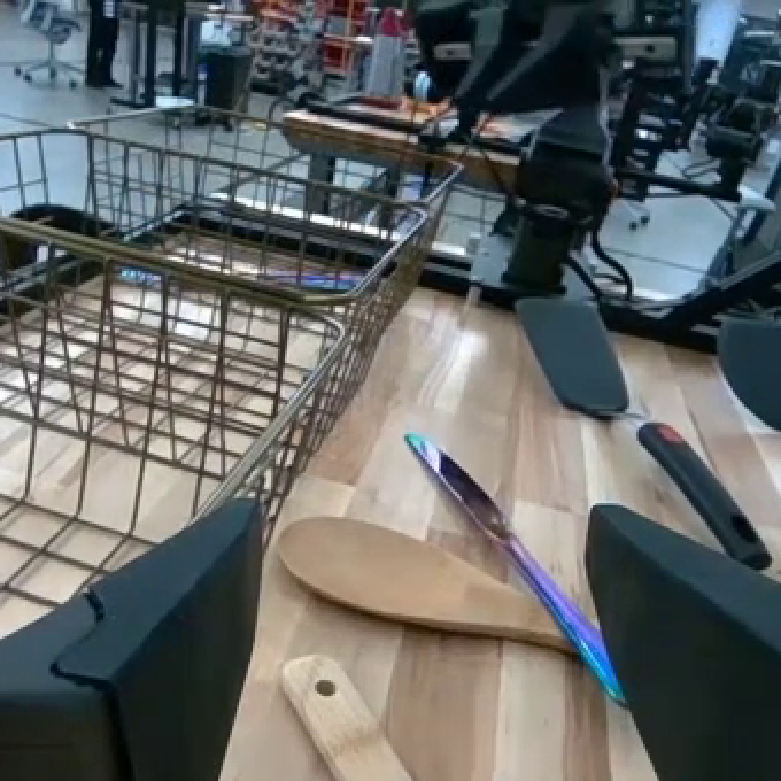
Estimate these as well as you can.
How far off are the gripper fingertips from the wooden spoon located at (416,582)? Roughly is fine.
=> 10 in
